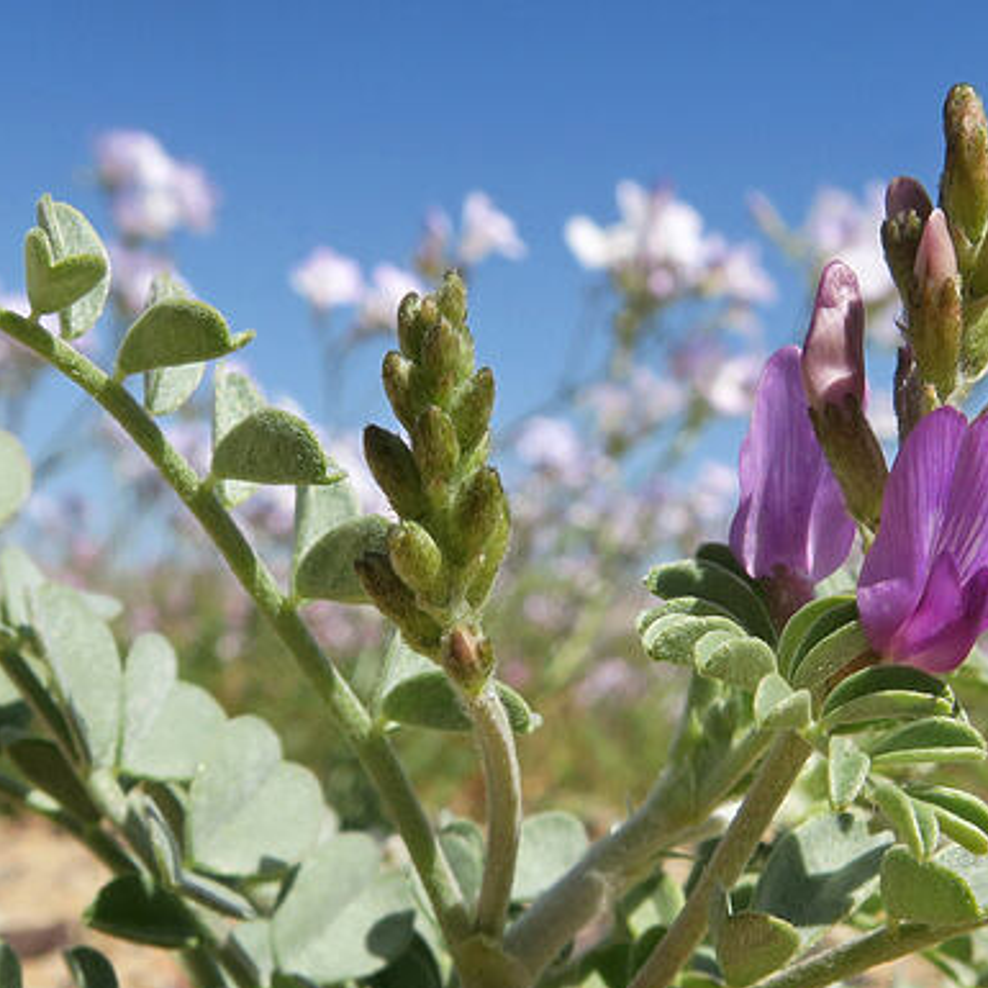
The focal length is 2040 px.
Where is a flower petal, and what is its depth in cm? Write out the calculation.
Pixel: (776, 470)
Edges: (763, 576), (789, 347)
Size in the image = sqrt((789 - 763)^2 + (576 - 347)^2) = 230 px
True size: about 1.4 cm
Distance from the camera = focal length * true size / size in the image = 2040 * 1.4 / 230 = 12.4 cm
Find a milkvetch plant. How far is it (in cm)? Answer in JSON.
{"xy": [499, 919], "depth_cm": 13.6}
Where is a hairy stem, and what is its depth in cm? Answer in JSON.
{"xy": [683, 927], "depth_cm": 13.0}
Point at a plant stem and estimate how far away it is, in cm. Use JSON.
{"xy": [216, 535], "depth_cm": 12.6}
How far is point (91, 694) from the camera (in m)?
0.143
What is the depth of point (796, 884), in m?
0.138
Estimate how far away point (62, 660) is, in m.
0.141
